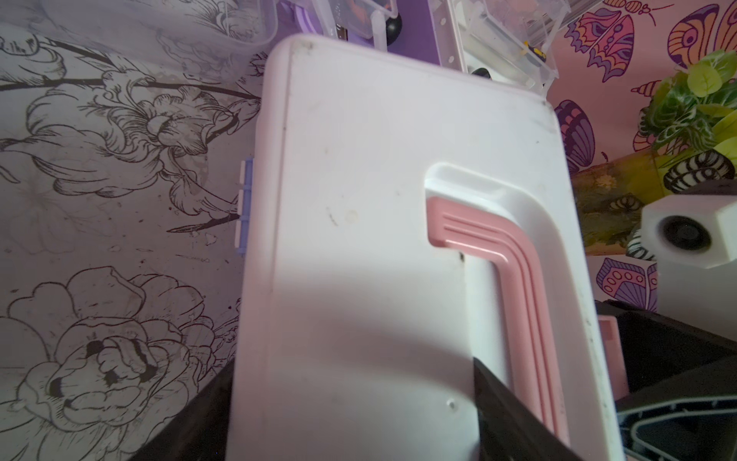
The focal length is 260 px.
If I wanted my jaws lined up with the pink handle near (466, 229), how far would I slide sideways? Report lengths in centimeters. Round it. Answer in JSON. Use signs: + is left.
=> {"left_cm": -4}
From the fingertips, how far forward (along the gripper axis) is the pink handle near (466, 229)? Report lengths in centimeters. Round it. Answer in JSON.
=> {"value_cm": 2}
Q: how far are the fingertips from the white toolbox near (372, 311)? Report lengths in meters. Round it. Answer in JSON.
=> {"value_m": 0.03}
